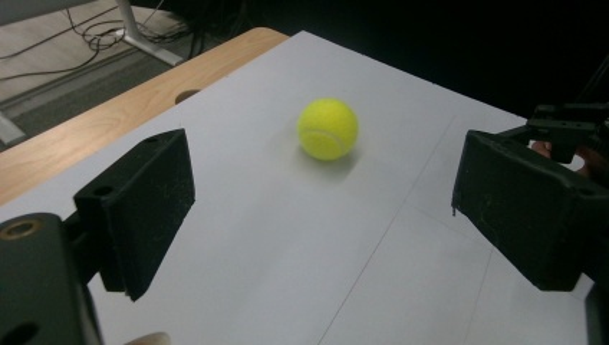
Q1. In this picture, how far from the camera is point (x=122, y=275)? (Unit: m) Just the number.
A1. 0.07

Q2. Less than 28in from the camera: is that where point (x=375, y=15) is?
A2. no

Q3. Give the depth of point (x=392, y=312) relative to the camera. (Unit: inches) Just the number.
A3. 10

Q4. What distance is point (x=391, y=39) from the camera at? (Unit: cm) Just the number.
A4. 110

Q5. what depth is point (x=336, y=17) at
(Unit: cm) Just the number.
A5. 128

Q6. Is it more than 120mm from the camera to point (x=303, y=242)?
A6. yes

